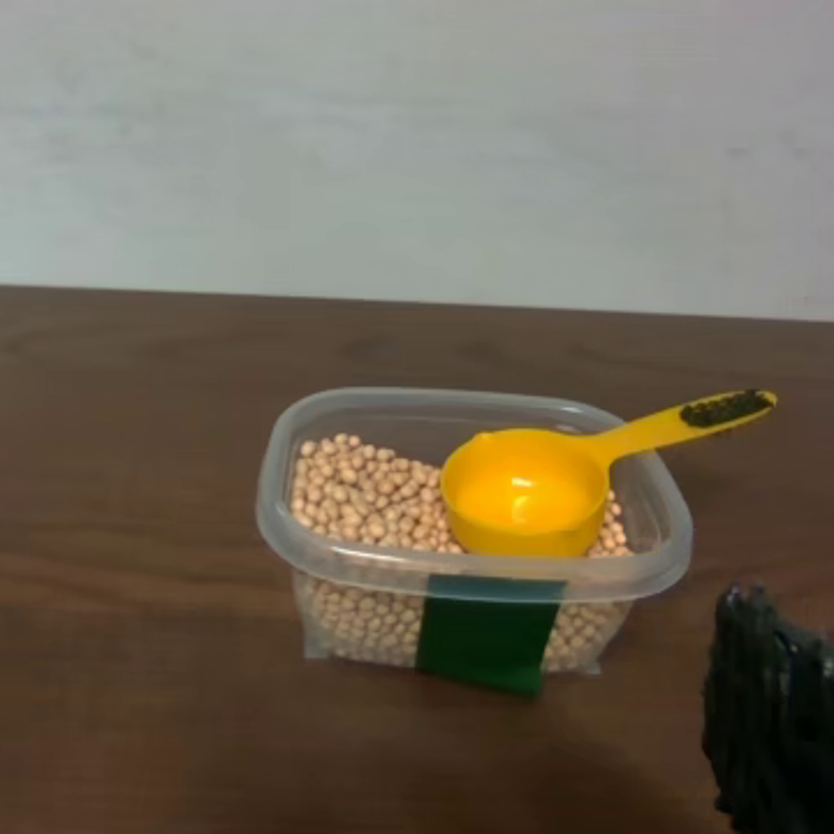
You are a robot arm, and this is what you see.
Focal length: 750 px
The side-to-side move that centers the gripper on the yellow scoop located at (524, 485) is 8.0 cm right.
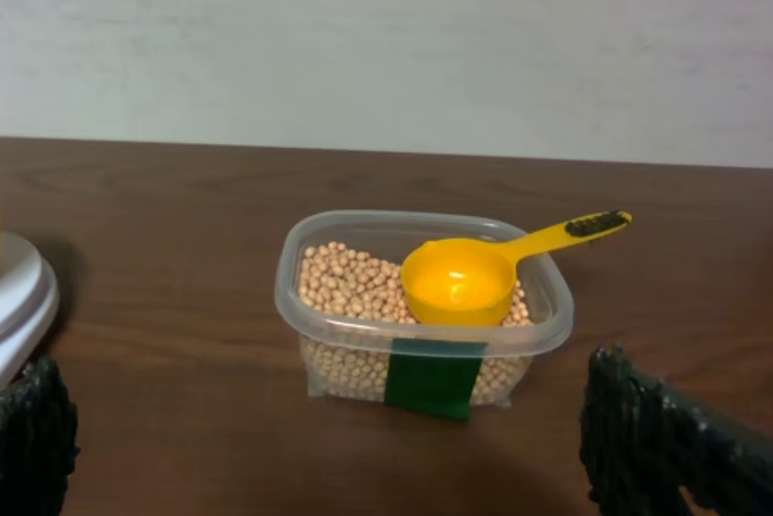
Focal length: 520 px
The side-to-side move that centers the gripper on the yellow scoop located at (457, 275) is 8.0 cm right.
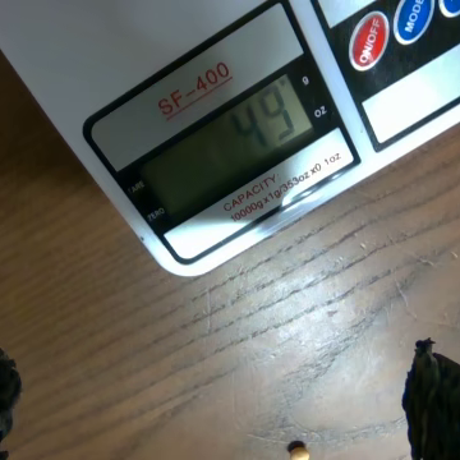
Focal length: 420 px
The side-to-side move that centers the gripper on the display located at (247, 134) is 1.1 cm right.
